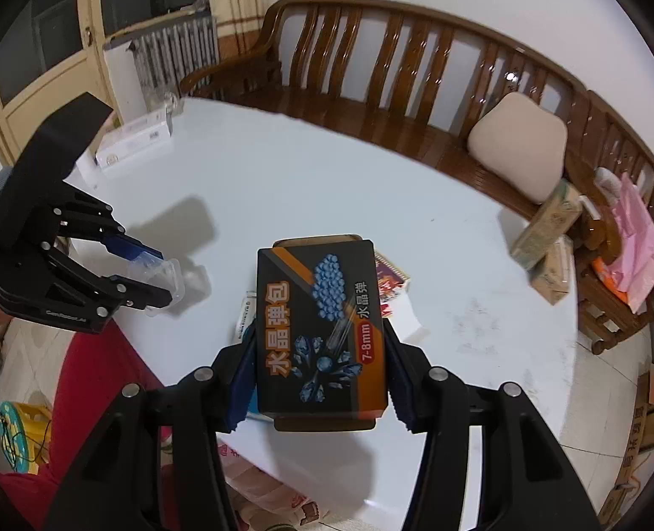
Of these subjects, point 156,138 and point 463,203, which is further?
point 156,138

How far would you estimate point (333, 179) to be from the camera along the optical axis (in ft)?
1.21

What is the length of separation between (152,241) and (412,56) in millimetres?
1230

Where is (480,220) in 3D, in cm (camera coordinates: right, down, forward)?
(23.3, -6.7, 34.2)

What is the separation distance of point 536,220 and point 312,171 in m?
0.33

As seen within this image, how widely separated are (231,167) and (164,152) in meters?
0.18

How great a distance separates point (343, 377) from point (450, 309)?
214 millimetres

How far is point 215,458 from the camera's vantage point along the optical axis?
0.150ft

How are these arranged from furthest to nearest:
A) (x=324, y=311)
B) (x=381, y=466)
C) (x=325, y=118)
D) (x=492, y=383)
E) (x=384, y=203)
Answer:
(x=325, y=118)
(x=384, y=203)
(x=492, y=383)
(x=381, y=466)
(x=324, y=311)

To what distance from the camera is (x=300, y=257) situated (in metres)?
0.11

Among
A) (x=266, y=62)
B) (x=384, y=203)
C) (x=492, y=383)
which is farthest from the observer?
(x=266, y=62)

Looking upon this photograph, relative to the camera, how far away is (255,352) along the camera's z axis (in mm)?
97

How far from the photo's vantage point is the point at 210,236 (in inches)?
11.81

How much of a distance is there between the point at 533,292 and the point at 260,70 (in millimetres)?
1546

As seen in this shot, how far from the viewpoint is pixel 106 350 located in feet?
0.72

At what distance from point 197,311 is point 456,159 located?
993 millimetres

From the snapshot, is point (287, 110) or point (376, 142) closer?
point (376, 142)

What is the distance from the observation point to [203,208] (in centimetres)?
32.6

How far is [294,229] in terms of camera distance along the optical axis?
31.2 centimetres

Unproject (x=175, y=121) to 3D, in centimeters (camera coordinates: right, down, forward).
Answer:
(-37.1, -35.3, 48.8)

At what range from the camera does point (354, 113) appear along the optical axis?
3.334ft

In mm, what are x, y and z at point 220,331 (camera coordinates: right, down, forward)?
(-104, 65, 236)

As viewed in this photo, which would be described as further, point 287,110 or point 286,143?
point 287,110
